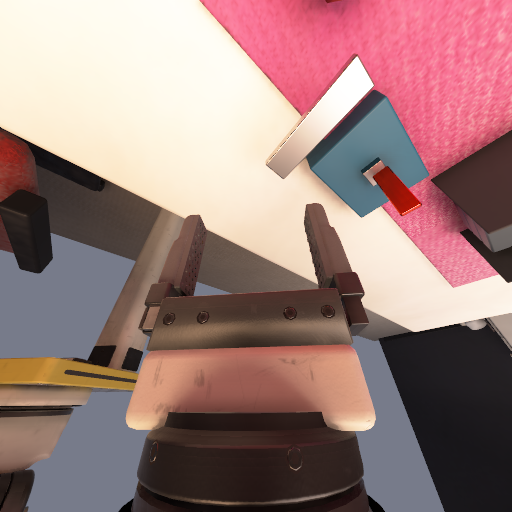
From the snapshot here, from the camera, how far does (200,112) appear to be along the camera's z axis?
236mm

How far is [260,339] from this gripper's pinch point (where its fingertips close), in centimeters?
8.5

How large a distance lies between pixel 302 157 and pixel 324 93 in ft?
0.18

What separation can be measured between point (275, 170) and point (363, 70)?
0.344ft

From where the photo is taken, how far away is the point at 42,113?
0.24 m

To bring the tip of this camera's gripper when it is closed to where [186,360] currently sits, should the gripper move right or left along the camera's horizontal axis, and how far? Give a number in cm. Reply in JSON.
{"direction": "left", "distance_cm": 2.0}

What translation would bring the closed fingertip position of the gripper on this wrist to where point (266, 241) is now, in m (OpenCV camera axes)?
(0.026, -0.008, 0.299)

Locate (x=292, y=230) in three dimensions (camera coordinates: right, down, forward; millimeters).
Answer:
(78, -55, 399)

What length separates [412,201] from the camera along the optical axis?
19.7 centimetres

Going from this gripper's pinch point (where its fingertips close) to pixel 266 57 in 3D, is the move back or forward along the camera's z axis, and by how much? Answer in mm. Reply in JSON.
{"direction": "forward", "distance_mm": 65}

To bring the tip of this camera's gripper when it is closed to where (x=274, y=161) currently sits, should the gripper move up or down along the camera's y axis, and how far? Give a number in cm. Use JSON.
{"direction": "up", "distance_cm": 8.0}

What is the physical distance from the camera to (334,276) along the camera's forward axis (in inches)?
3.27

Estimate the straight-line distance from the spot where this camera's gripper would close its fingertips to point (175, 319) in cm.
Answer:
8.2

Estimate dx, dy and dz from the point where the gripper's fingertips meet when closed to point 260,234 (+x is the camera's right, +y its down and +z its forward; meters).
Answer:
(0.012, -0.022, 0.281)

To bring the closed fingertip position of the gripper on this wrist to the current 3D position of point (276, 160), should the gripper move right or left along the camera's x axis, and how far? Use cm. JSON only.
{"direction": "right", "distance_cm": 2.5}

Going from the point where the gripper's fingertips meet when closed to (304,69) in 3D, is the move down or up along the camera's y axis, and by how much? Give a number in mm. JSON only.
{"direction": "up", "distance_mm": 175}

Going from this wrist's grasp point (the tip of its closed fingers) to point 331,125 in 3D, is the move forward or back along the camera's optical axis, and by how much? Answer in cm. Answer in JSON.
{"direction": "forward", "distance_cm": 5.3}

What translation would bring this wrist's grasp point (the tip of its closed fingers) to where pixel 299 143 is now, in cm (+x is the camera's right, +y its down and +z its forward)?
(4.7, -9.1, 6.6)

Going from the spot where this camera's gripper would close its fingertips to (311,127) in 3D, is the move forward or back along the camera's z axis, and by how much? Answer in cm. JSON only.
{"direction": "forward", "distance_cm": 5.4}

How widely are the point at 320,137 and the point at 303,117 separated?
0.085ft
